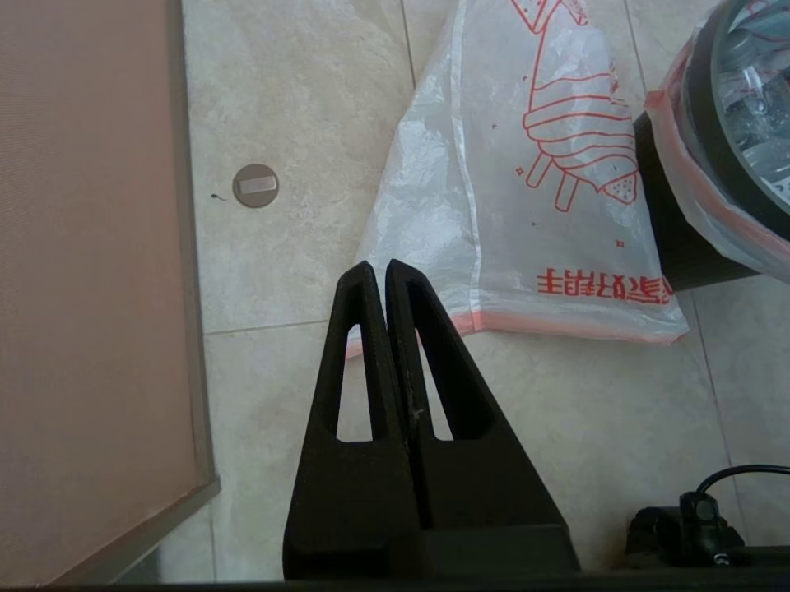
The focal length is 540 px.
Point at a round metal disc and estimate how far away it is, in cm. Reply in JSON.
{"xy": [254, 179], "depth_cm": 70.1}
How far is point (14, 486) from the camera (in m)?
0.303
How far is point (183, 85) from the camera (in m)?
0.710
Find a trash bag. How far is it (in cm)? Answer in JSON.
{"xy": [510, 208], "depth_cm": 57.5}
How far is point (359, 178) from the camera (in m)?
0.703
